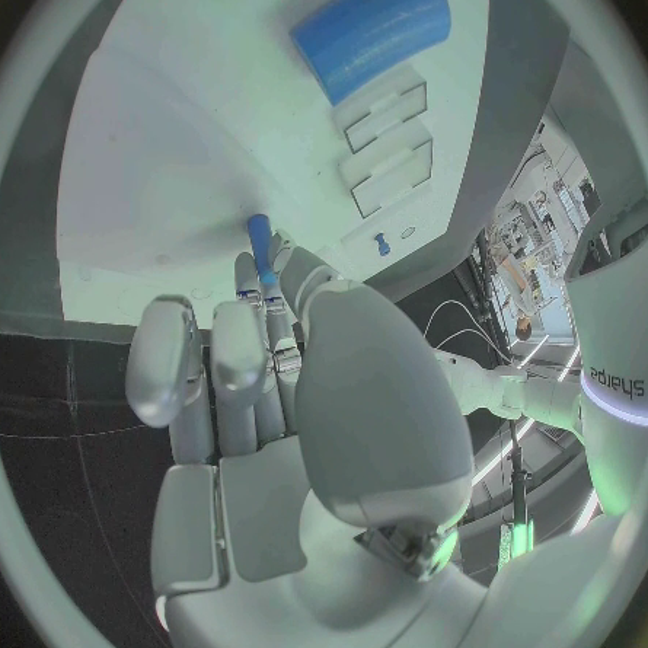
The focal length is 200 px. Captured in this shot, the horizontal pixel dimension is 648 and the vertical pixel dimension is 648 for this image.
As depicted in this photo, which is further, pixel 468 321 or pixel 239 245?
pixel 468 321

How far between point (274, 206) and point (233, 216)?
0.031 metres

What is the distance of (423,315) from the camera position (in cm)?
70.3

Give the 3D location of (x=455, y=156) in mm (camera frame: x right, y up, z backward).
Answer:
(132, 133, -143)

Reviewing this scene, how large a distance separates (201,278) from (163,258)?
4.7 centimetres

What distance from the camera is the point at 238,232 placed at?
0.141 metres

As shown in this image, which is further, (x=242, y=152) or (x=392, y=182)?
(x=392, y=182)

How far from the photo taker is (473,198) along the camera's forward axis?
0.760ft

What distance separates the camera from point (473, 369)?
1.233 ft

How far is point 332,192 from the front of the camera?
146 mm

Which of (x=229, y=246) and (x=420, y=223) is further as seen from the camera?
(x=420, y=223)

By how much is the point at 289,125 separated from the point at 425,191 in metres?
0.164

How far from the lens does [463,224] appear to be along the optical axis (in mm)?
307

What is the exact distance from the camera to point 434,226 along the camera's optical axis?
26.7cm

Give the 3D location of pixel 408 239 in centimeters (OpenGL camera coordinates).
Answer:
(12.7, 10.1, -26.8)

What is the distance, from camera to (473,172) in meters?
0.173

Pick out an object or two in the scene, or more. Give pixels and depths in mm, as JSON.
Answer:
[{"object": "small blue peg", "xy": [259, 246], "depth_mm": 123}]

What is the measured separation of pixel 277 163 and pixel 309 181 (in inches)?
1.13
